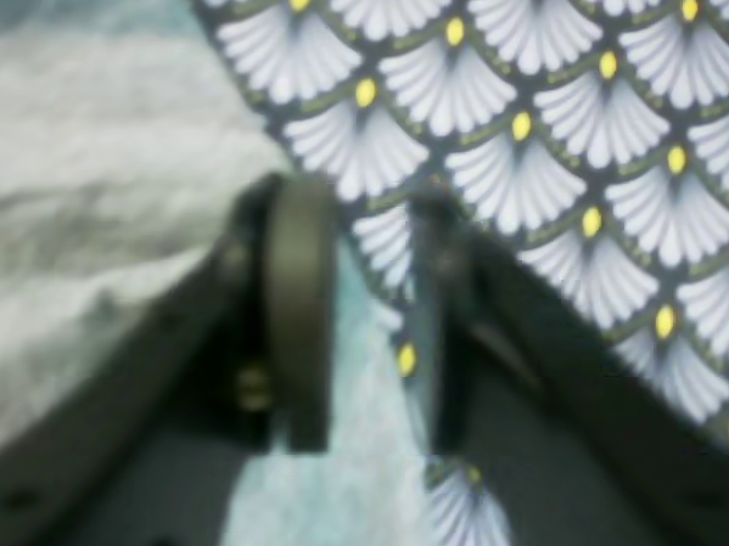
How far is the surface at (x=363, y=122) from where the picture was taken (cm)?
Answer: It's 16.4 centimeters away.
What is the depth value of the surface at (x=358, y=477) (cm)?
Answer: Looks like 15.2 centimeters.
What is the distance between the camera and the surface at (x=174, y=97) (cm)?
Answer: Somewhere near 16.0 centimeters.
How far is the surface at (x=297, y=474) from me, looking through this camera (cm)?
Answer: Depth: 15.1 centimeters.
